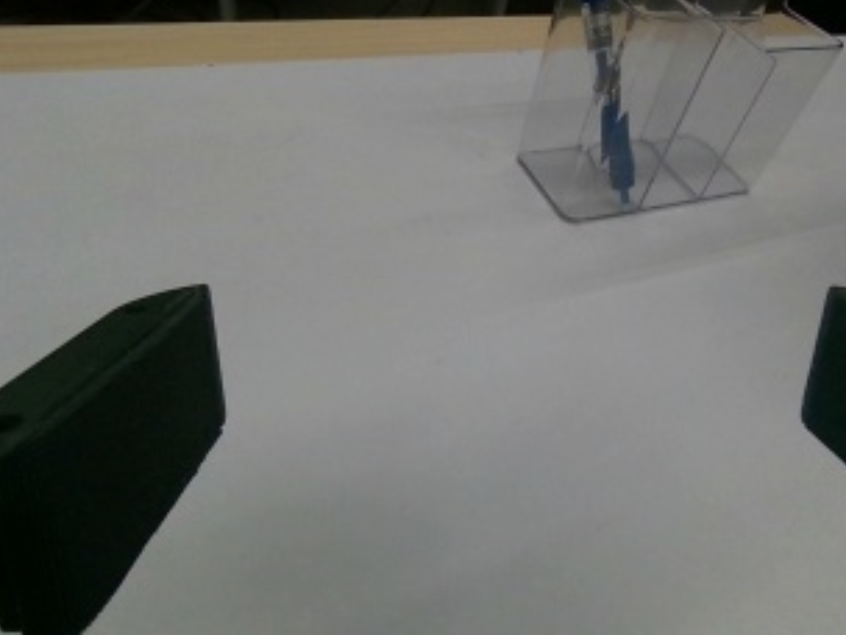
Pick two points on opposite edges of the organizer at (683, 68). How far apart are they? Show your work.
True size ≈ 13.4 cm
Opposite edges: (535, 93), (811, 93)
Size in the image = 811 - 535 = 276 px
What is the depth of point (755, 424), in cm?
23.2
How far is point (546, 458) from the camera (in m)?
0.207
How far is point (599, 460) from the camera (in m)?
0.209
